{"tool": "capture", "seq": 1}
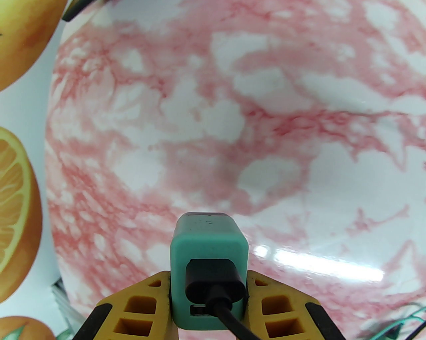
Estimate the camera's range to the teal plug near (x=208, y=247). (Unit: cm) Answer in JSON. {"value_cm": 7.0}
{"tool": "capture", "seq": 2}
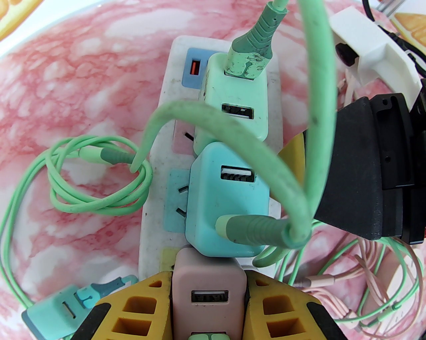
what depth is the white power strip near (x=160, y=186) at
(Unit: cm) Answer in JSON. {"value_cm": 11.3}
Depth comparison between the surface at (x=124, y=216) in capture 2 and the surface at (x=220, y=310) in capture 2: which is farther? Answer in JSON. {"value": "surface at (x=124, y=216) in capture 2"}
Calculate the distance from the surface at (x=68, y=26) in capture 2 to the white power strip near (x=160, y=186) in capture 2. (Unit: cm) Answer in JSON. {"value_cm": 20.8}
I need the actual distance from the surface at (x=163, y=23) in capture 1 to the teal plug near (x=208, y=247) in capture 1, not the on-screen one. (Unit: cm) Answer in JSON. {"value_cm": 15.2}
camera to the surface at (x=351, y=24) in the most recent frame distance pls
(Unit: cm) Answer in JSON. {"value_cm": 9.1}
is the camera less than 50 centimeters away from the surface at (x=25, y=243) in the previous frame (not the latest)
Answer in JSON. {"value": true}
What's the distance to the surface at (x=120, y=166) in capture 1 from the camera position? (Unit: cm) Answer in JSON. {"value_cm": 17.0}
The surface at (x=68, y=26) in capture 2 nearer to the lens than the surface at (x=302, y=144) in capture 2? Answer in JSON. {"value": false}
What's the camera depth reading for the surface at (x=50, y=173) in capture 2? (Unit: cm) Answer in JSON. {"value_cm": 10.5}
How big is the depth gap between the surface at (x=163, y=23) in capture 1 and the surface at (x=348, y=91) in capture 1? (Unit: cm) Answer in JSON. {"value_cm": 3.1}
